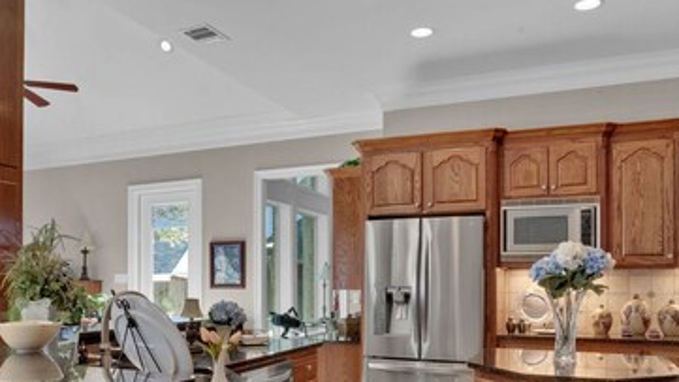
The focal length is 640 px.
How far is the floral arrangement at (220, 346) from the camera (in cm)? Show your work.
Opposite edges: (199, 335), (243, 335)
Physical size ≈ 13.9 cm
Size in the image = 243 - 199 = 44 px
Distance = focal length · physical size / size in the image = 640 · 13.9 / 44 = 202.2 cm
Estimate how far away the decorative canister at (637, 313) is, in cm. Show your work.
Opposite edges: (636, 294), (635, 338)
Physical size ≈ 32.7 cm
Size in the image = √((636 - 635)² + (338 - 294)²) = 44 px
Distance = focal length · physical size / size in the image = 640 · 32.7 / 44 = 475.6 cm
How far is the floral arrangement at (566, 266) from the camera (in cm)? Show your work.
Opposite edges: (529, 273), (614, 263)
Physical size ≈ 40.3 cm
Size in the image = √((614 - 529)² + (273 - 263)²) = 86 px
Distance = focal length · physical size / size in the image = 640 · 40.3 / 86 = 299.9 cm
